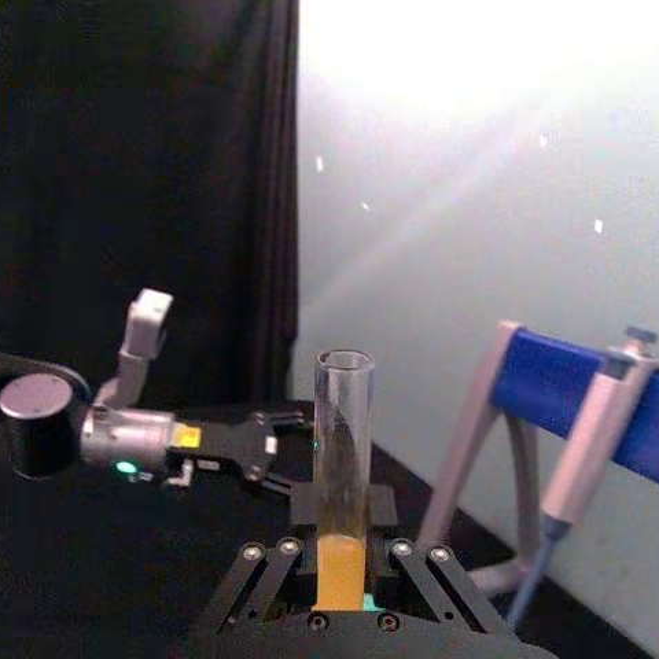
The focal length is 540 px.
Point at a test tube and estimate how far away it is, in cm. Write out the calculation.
Location: (342, 374)
Opposite edges: (313, 479), (368, 481)
Apparent size = √((368 − 313)² + (481 − 479)²) = 55 px
Actual size ≈ 1.5 cm
Distance = focal length × actual size / apparent size = 540 × 1.5 / 55 = 14.7 cm
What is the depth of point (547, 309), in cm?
56.0
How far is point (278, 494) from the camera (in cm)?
48.5
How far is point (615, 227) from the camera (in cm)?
48.6
